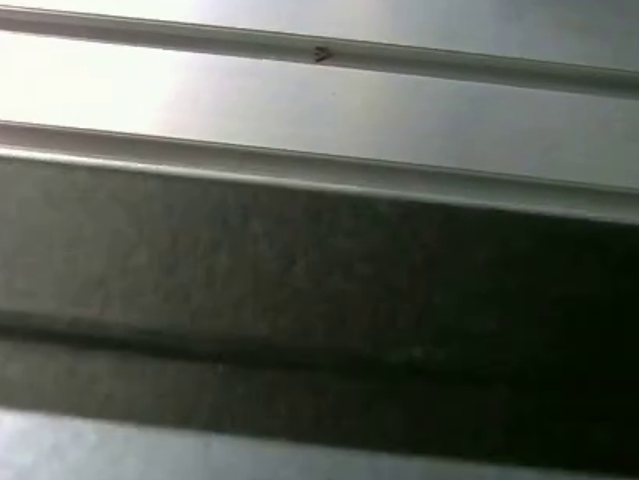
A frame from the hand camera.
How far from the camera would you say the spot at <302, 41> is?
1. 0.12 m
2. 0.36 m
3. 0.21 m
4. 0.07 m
3

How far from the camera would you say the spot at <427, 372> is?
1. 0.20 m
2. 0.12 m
1

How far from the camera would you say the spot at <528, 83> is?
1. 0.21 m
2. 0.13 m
1

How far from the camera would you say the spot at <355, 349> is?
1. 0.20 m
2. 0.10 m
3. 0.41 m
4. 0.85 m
1

